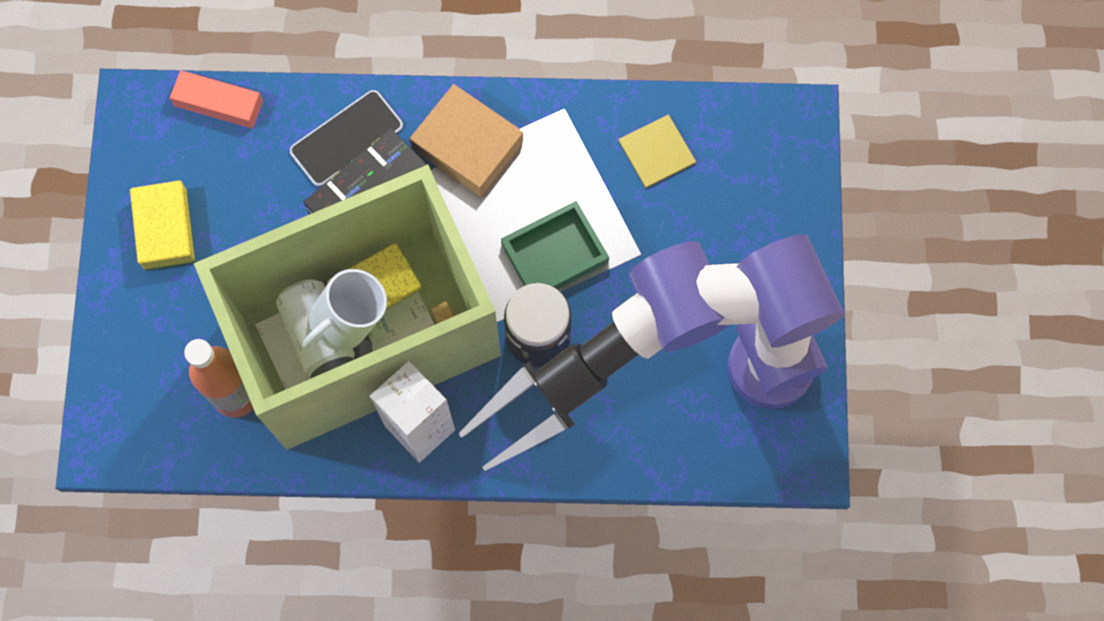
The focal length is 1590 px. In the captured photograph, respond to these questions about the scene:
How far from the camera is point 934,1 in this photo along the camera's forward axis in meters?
3.230

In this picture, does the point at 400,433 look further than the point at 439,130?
No

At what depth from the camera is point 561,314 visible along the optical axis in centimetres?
196.9

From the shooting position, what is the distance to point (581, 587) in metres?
2.916

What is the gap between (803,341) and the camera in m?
1.801

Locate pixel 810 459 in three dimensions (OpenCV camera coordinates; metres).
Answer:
(0.331, 0.191, 2.040)

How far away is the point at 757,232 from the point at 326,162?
1.913 ft

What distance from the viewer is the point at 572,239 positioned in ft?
6.934

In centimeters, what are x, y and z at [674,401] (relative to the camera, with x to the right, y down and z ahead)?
(15.9, 11.8, 205.9)

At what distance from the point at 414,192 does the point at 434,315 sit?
0.212 m

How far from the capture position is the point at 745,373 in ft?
6.672

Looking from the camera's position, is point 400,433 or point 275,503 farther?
point 275,503

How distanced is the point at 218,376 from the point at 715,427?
0.632 m

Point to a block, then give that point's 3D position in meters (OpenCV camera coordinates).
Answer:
(216, 99), at (-0.450, -0.283, 2.137)

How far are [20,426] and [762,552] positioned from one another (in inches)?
55.28

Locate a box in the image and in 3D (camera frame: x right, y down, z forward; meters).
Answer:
(467,139), at (-0.113, -0.227, 2.115)

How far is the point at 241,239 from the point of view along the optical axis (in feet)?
6.941

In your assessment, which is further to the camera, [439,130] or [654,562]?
[654,562]

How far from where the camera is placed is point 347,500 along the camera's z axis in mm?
2957
